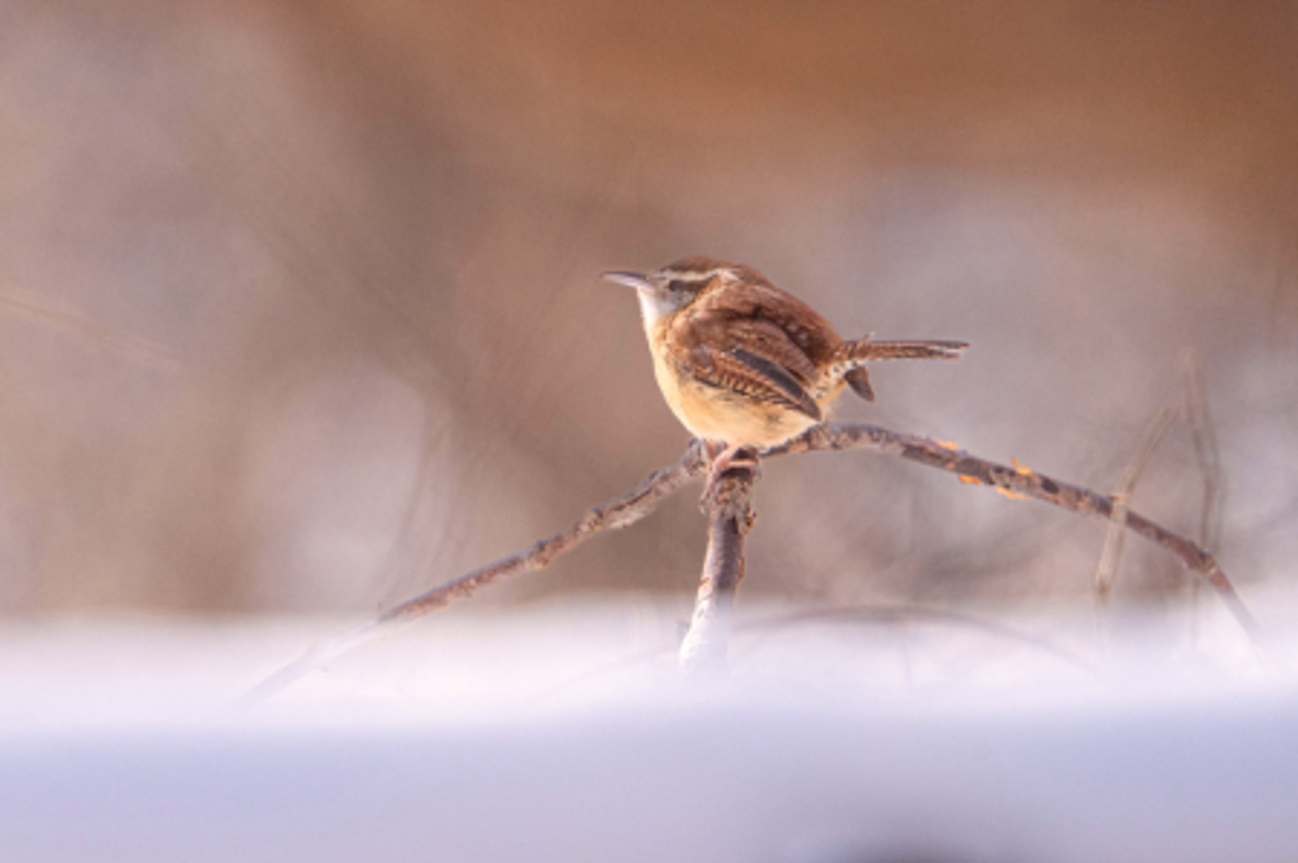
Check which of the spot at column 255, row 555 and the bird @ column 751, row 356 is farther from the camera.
spot at column 255, row 555
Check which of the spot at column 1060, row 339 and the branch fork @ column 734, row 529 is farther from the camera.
spot at column 1060, row 339
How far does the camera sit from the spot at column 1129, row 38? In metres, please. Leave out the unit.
0.530
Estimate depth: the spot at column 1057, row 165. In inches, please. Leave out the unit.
22.3
